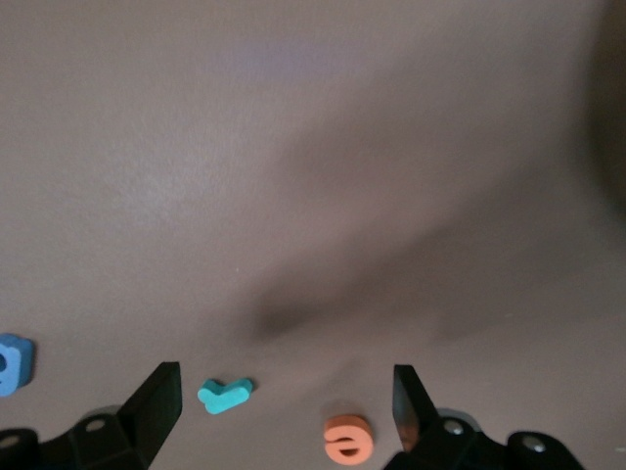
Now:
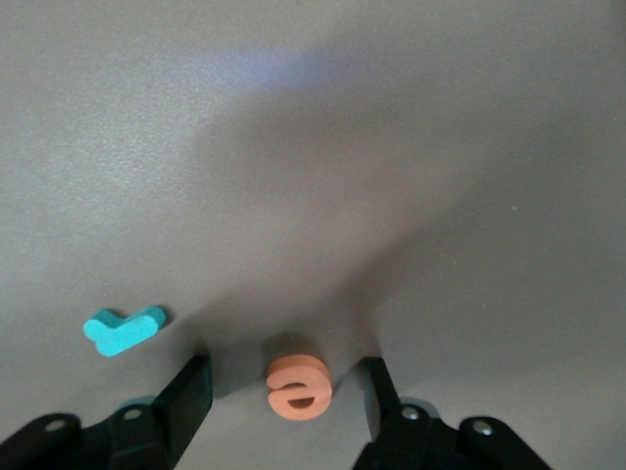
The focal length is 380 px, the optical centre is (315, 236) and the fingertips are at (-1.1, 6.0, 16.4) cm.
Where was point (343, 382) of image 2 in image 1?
[381, 436]
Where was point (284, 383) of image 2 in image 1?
[337, 437]
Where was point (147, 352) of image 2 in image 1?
[241, 414]
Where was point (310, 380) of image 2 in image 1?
[356, 436]
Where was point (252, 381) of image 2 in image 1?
[314, 435]
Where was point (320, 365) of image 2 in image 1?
[364, 425]
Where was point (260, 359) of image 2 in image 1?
[320, 420]
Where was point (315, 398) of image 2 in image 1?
[360, 449]
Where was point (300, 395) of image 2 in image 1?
[349, 446]
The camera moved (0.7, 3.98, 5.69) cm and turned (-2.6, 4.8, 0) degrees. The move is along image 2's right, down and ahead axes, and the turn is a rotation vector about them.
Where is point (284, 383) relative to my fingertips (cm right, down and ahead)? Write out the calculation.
Match in image 1: (337, 437)
Lens distortion: small
Without the rotation = (337, 437) rotated by (2.6, -4.8, 0) degrees = (305, 415)
Disparity in y = 415 - 383 = 32 px
Pixels from centre = 415 - 236 = 179 px
Depth = (focal length × move down - pixels from centre × move ahead) / disparity = (380 × 3.98 - 179 × 5.69) / 32 = (1512.4 - 1018.51) / 32 = 493.89 / 32 = 15.4 cm
Right of the camera = (x - centre x) × depth / focal length = (284 - 315) × 15.4 / 380 = -1.3 cm
Down from the camera = (y - centre y) × depth / focal length = (383 - 236) × 15.4 / 380 = 6.0 cm
From the fingertips = (right, down, depth) - fingertips = (-1.3, 6.0, 15.4) - (-1.1, 6.0, 16.4) = (-0.2, 0.0, -1.0) cm
Would closing now pinch that exact spot? yes
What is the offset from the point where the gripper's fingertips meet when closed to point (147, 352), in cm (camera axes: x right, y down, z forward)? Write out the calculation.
Match in image 1: (241, 414)
Lens distortion: small
Without the rotation = (241, 414) rotated by (2.6, -4.8, 0) degrees = (209, 397)
Disparity in x = 209 - 147 = 62 px
Pixels from centre = 209 - 315 = -106 px
Depth = (focal length × move right - pixels from centre × move ahead) / disparity = (380 × 0.7 - (-106) × 5.69) / 62 = (266 - (-603.14)) / 62 = 869.14 / 62 = 14.0 cm
Right of the camera = (x - centre x) × depth / focal length = (147 - 315) × 14.0 / 380 = -6.2 cm
Down from the camera = (y - centre y) × depth / focal length = (352 - 236) × 14.0 / 380 = 4.3 cm
From the fingertips = (right, down, depth) - fingertips = (-6.2, 4.3, 14.0) - (-1.1, 6.0, 16.4) = (-5.1, -1.7, -2.4) cm
Would closing now pinch that exact spot? no
